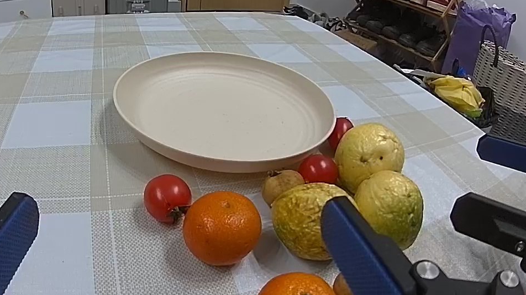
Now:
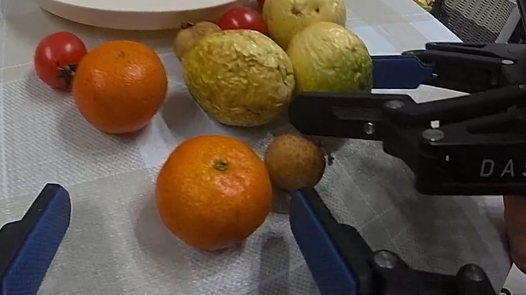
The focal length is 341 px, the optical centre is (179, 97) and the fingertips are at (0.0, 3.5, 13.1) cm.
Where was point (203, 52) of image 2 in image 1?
[291, 204]
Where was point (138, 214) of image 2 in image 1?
out of view
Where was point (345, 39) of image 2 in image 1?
[402, 187]
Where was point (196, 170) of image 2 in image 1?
out of view
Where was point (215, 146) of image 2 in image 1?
[300, 282]
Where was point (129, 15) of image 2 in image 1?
[224, 162]
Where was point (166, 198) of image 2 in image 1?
out of view
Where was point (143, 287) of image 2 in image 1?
out of view
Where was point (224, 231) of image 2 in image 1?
out of view
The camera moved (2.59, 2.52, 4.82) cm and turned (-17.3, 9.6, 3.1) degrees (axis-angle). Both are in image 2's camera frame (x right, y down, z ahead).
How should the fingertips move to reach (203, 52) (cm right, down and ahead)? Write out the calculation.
In image 1: (291, 204)
Lens distortion: too large to triangulate
Depth by eye ≈ 17.8 cm
Right of the camera = (x − centre x) × depth ÷ focal length = (203 − 179) × 17.8 ÷ 341 = 1.3 cm
Down from the camera = (y − centre y) × depth ÷ focal length = (52 − 97) × 17.8 ÷ 341 = -2.3 cm
From the fingertips = (right, down, depth) − fingertips = (1.3, -2.3, 17.8) − (0.0, 3.5, 13.1) = (1.3, -5.8, 4.7) cm
Between the fingers? no
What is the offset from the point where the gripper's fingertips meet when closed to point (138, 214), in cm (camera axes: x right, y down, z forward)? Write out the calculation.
In image 1: out of view, so can't triangulate
Depth by eye ≈ 15.2 cm
Right of the camera ≈ -1.9 cm
Down from the camera ≈ 5.5 cm
From the fingertips = (right, down, depth) − fingertips = (-1.9, 5.5, 15.2) − (0.0, 3.5, 13.1) = (-1.9, 2.0, 2.1) cm
Between the fingers? no
